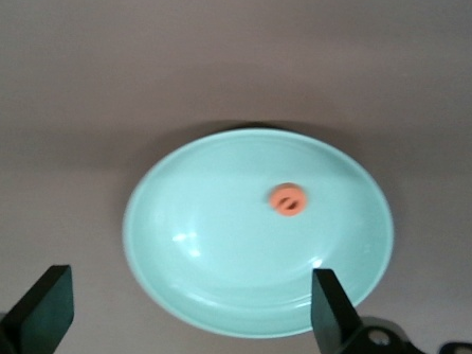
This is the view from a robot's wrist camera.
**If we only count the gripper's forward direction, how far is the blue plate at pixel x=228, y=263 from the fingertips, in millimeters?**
172

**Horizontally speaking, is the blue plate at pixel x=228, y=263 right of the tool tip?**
yes

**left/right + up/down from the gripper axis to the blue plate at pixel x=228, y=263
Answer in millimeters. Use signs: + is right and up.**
(17, -75)

